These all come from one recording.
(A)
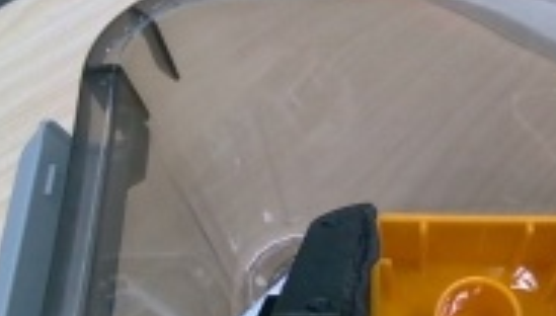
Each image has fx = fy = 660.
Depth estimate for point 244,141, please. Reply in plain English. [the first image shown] The camera is 26.2 centimetres from point 244,141.
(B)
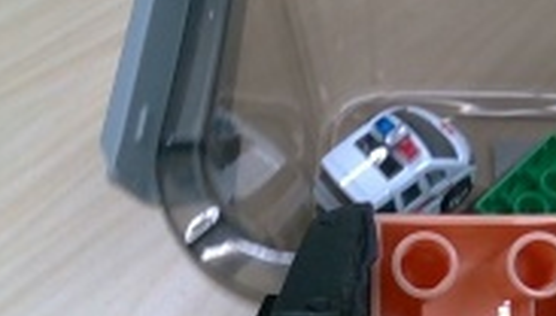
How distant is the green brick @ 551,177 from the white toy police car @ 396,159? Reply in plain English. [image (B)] Straight line: 6.3 centimetres.
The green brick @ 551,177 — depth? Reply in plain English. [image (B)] 24.5 centimetres, roughly.
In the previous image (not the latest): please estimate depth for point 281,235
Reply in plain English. Its depth is about 30.3 centimetres.
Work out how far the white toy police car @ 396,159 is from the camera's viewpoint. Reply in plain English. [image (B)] Roughly 24.1 centimetres from the viewpoint.
